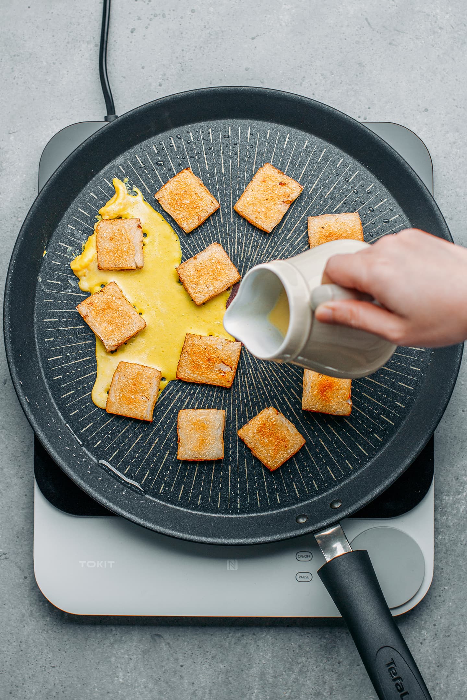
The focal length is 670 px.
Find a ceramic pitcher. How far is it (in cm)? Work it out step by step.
Position in the image: (302, 318)
Edge pixels: (243, 279), (381, 365)
Size in the image = √((381 − 243)² + (365 − 279)²) = 163 px
True size ≈ 8.3 cm
Depth = focal length × true size / size in the image = 670 × 8.3 / 163 = 34.1 cm
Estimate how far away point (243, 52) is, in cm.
51.8
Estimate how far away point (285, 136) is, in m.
0.48
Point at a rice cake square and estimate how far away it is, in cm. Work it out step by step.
Position in the image: (267, 197)
Edge pixels: (249, 222), (285, 175)
Size in the image = √((285 − 249)² + (222 − 175)²) = 59 px
True size ≈ 4.1 cm
Depth = focal length × true size / size in the image = 670 × 4.1 / 59 = 46.6 cm
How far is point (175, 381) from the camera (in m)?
0.47
